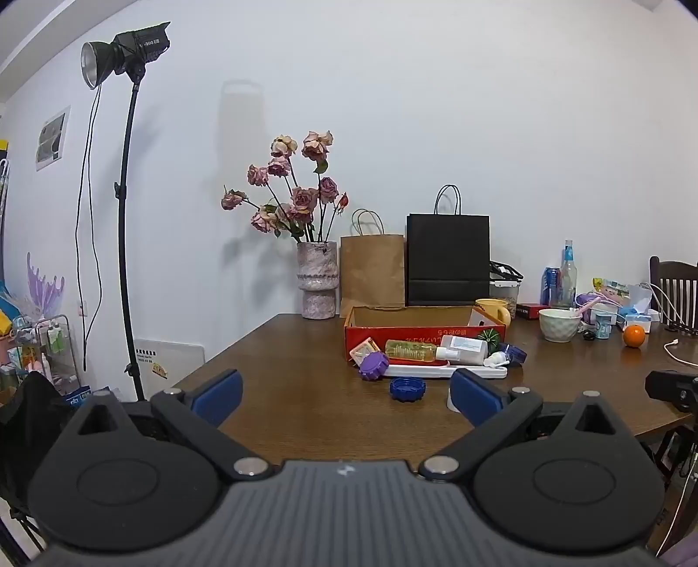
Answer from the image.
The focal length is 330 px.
### Between point x=568, y=306 and point x=118, y=505, how far is it (millimetres)? Roughly is fine. Tell me briefly.
Close to 1108 mm.

### Between point x=555, y=59 and point x=256, y=106, how far is it (millimetres)? Roughly is fine. Tell me briefly.
Close to 1238 mm.

### Between point x=489, y=455 and point x=220, y=115, how far is it (millimetres)? Roughly is fine. Tell me briefly.
Close to 1349 mm.

